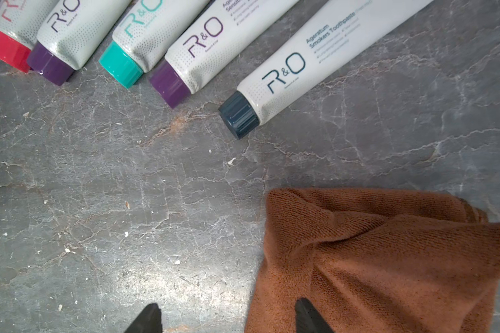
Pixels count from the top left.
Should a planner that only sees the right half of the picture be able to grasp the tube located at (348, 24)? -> yes
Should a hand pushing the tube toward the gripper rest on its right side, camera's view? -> yes
